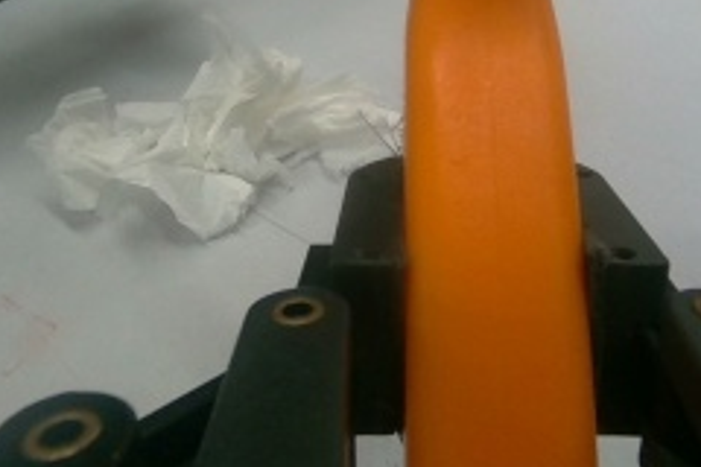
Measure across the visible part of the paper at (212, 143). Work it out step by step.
True size: about 14.8 cm
Opposite edges: (59, 190), (370, 96)
Size in the image = sqrt((370 - 59)^2 + (190 - 96)^2) = 325 px
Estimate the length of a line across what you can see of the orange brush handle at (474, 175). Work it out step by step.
True size: about 2.1 cm
Opposite edges: (407, 175), (573, 175)
Size in the image = 573 - 407 = 166 px
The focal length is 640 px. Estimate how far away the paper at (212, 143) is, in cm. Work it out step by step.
Depth = focal length * true size / size in the image = 640 * 14.8 / 325 = 29.1 cm
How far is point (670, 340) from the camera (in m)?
0.070
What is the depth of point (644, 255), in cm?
7.6
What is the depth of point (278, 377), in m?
0.061
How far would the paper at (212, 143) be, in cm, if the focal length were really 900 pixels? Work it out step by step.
Depth = focal length * true size / size in the image = 900 * 14.8 / 325 = 41.0 cm
